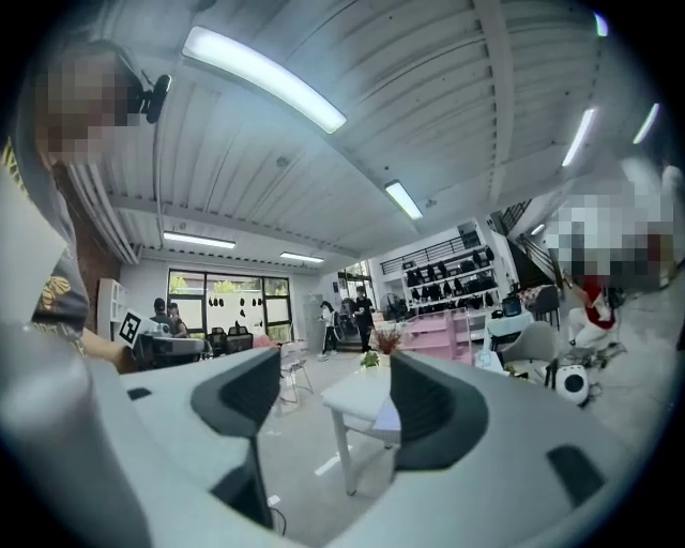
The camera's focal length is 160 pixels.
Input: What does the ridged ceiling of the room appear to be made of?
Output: The ceiling appears to be made of corrugated metal.
Input: Report the point-to-point distance between the spot at (398, 243) and the table at (363, 396). Use a full sentence.
Output: The distance from the spot at (398, 243) to the table at (363, 396) is 4.2 meters.
Input: Could you figure out which of the spot at (262, 319) and the spot at (440, 333) is farther away? Use a full sentence.
Output: Of the spot at (262, 319) and the spot at (440, 333), the camera is farther from the spot at (262, 319).
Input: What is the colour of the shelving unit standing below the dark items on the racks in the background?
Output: Pink
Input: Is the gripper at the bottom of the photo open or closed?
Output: The gripper is open.
Input: How much distance separates the camera from the spot at (456, 221)? Use a full sentence.
Output: From where the picture was taken, the spot at (456, 221) is about 3.2 meters away.
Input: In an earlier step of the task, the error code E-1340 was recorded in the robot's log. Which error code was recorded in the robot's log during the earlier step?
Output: E-1340
